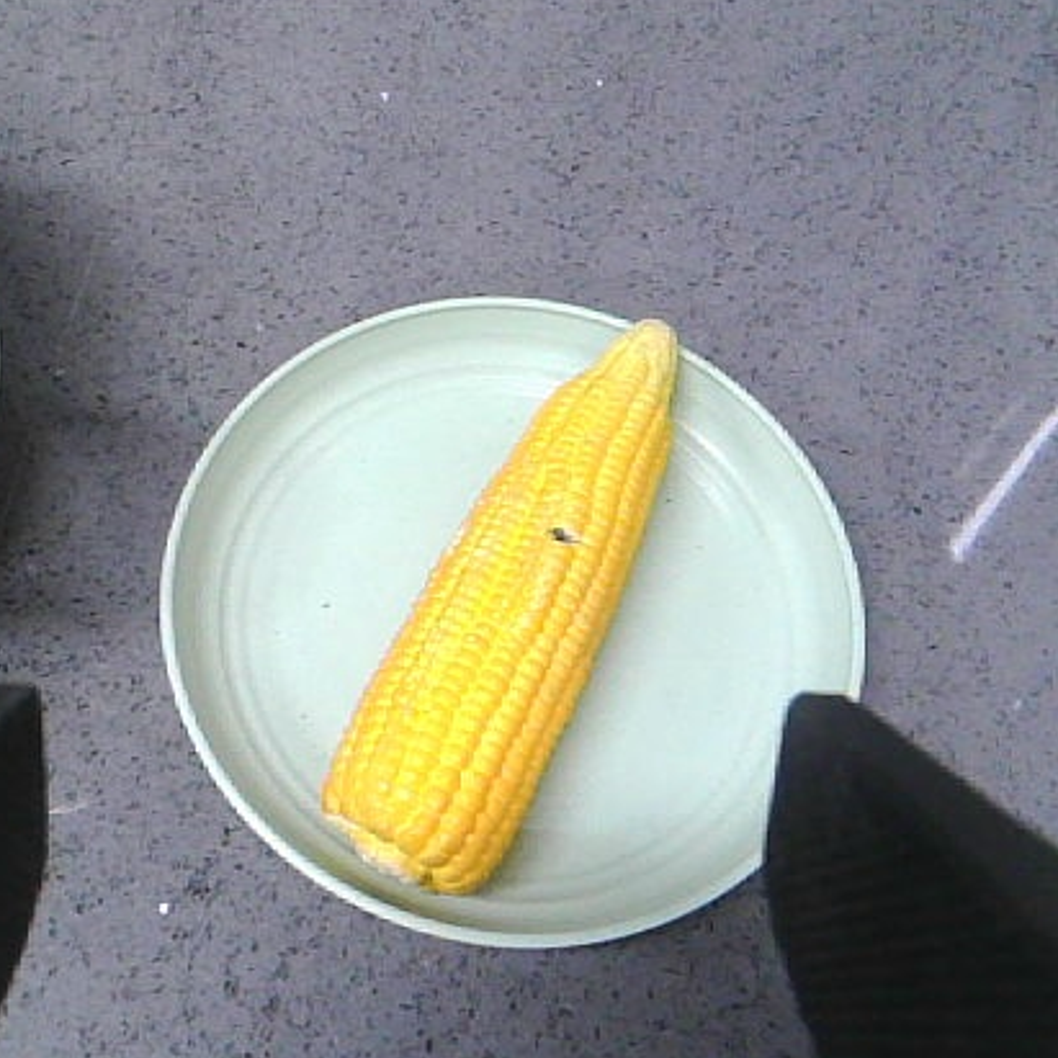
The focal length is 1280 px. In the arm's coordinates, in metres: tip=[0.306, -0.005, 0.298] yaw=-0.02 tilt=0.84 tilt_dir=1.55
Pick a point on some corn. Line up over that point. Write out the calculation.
Corn: at (474, 691)
Spot straight below the gripper: (400, 1001)
Offset right in the picture ≈ 0.017 m
Offset up in the picture ≈ 0.067 m
Picture right, in the arm's axes = (cos(yaw), sin(yaw)) = (cos(-0.02), sin(-0.02)) = (1.000, -0.020)
Picture up, in the arm's axes = (-sin(yaw), cos(yaw)) = (0.020, 1.000)
Move = offset right × picture right + offset up × picture up = 0.017 × (1.000, -0.020) + 0.067 × (0.020, 1.000) = (0.018, 0.067) m
Target = tip + move = (0.306, -0.005) + (0.018, 0.067) = (0.324, 0.062) m
Length of the move = √(0.018² + 0.067²) = 0.069 m
Lined up before the move (within 0.02 m)? 0.069 ≥ 0.02, so no
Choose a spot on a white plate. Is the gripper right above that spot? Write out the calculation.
White plate: at (335, 480)
Spot straight below the gripper: (400, 1001)
Offset right in the picture ≈ -0.022 m
Offset up in the picture ≈ 0.148 m
Picture right, in the arm's axes = (cos(yaw), sin(yaw)) = (cos(-0.02), sin(-0.02)) = (1.000, -0.020)
Picture up, in the arm's axes = (-sin(yaw), cos(yaw)) = (0.020, 1.000)
Move = offset right × picture right + offset up × picture up = -0.022 × (1.000, -0.020) + 0.148 × (0.020, 1.000) = (-0.019, 0.148) m
Target = tip + move = (0.306, -0.005) + (-0.019, 0.148) = (0.287, 0.143) m
Length of the move = √((-0.019)² + 0.148²) = 0.149 m
Lined up (within 0.02 m)? 0.149 ≥ 0.02, so no
